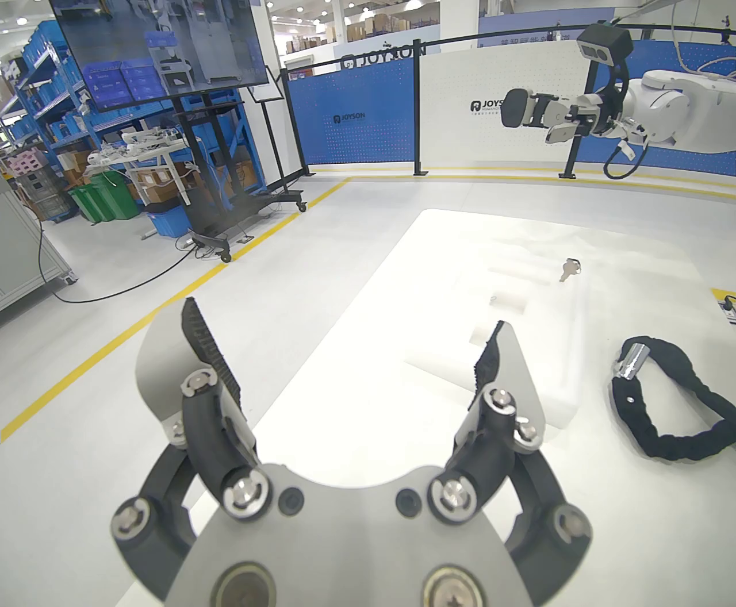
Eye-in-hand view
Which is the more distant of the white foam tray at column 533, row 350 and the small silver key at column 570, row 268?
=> That would be the small silver key.
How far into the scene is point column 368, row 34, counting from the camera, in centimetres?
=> Its depth is about 338.8 centimetres.
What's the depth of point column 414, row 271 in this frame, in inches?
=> Close to 22.0 inches.
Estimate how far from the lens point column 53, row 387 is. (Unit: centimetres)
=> 122.5 centimetres from the camera.
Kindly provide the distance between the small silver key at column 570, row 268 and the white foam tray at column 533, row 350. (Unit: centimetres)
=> Roughly 18.5 centimetres.
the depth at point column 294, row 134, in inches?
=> It's about 133.0 inches away.
